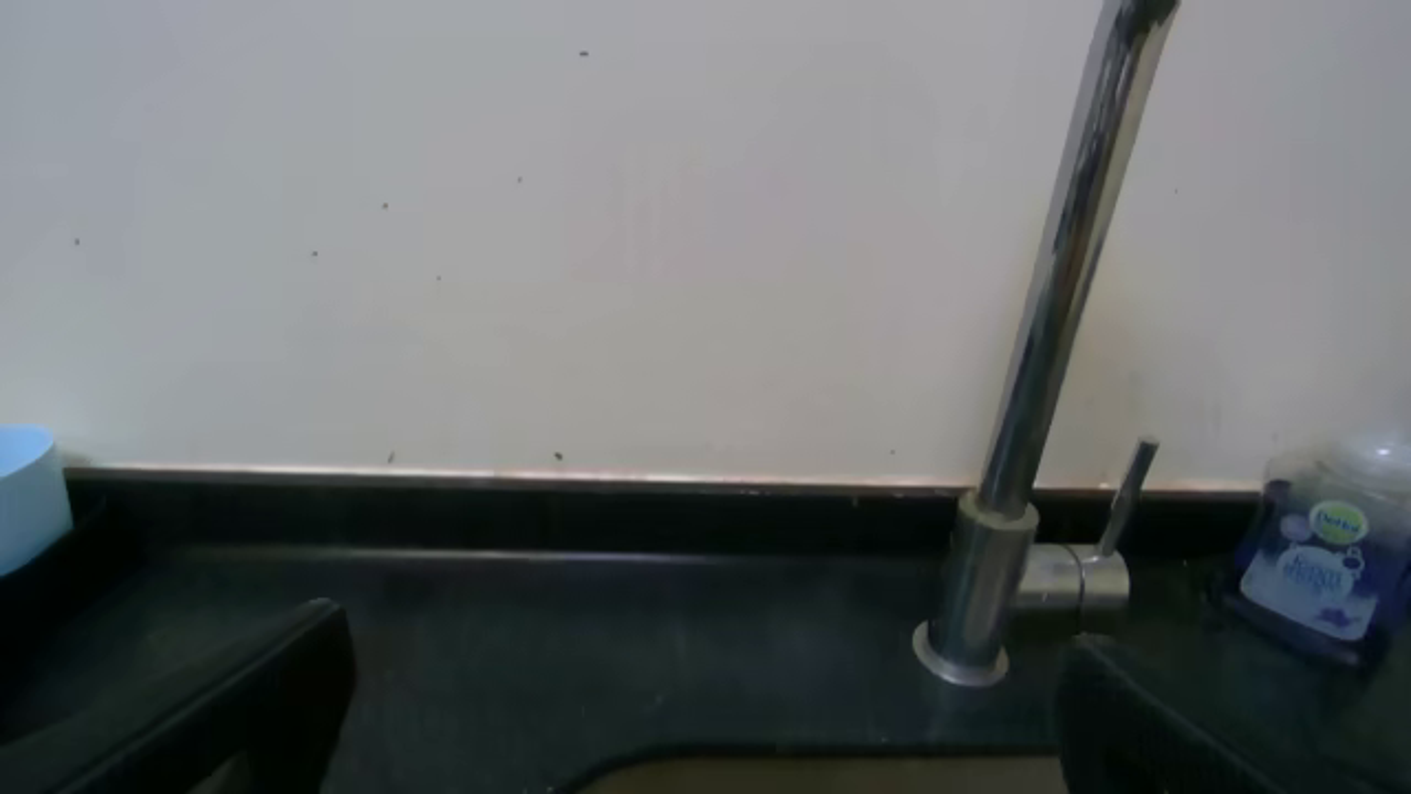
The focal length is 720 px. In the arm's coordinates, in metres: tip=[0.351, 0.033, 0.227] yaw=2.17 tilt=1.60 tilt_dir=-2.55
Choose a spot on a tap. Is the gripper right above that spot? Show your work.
Tap: at (1054, 309)
Where the gripper would land: below the picture
Gap right in the picture ≈ 0.141 m
Gap up in the picture ≈ 0.212 m
Picture right, in the arm's axes = (cos(yaw), sin(yaw)) = (cos(2.17), sin(2.17)) = (-0.564, 0.826)
Picture up, in the arm's axes = (-sin(yaw), cos(yaw)) = (-0.826, -0.564)
Move = gap right * picture right + gap up * picture up = 0.141 * (-0.564, 0.826) + 0.212 * (-0.826, -0.564) = (-0.255, -0.003) m
New position = tip + move = (0.351, 0.033) + (-0.255, -0.003) = (0.096, 0.030) m
Length of the move = sqrt((-0.255)^2 + (-0.003)^2) = 0.255 m
Lined up (within 0.02 m)? 0.255 >= 0.02, so no
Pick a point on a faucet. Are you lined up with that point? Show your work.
Faucet: at (1037, 378)
Where the gripper would land: below the picture
Gap right in the picture ≈ 0.139 m
Gap up in the picture ≈ 0.211 m
Picture right, in the arm's axes = (cos(yaw), sin(yaw)) = (cos(2.17), sin(2.17)) = (-0.564, 0.826)
Picture up, in the arm's axes = (-sin(yaw), cos(yaw)) = (-0.826, -0.564)
Move = gap right * picture right + gap up * picture up = 0.139 * (-0.564, 0.826) + 0.211 * (-0.826, -0.564) = (-0.253, -0.004) m
New position = tip + move = (0.351, 0.033) + (-0.253, -0.004) = (0.098, 0.029) m
Length of the move = sqrt((-0.253)^2 + (-0.004)^2) = 0.253 m
Lined up (within 0.02 m)? 0.253 >= 0.02, so no
